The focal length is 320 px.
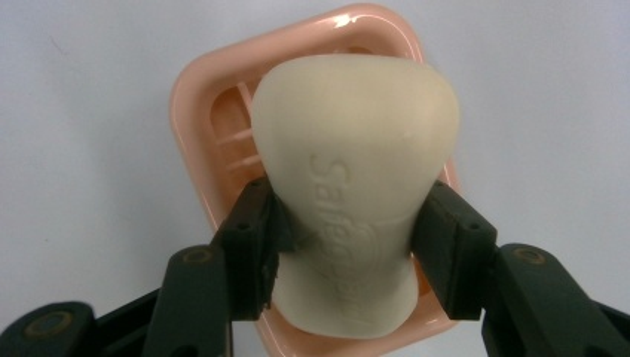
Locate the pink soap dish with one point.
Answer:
(195, 118)

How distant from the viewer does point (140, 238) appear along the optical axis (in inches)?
5.43

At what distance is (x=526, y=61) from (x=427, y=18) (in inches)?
2.01

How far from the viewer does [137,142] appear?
0.129 metres

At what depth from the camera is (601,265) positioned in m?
0.174

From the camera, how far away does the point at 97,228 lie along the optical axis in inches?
5.30

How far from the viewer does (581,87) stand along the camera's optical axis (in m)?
0.149

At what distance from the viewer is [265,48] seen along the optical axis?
0.110 metres

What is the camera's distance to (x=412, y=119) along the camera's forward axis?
0.071 meters

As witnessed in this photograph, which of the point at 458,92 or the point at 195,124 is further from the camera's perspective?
the point at 458,92

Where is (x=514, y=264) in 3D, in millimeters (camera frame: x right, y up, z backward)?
(41, -17, -65)

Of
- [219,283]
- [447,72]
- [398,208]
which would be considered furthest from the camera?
[447,72]

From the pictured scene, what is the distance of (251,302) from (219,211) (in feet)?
0.169

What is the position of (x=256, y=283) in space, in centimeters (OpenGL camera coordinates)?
(-1.3, -2.3, -7.3)

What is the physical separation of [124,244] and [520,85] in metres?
0.189

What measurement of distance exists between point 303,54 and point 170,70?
0.053 m

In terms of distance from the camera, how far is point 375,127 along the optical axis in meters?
0.071

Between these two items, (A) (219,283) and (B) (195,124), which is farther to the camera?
(B) (195,124)
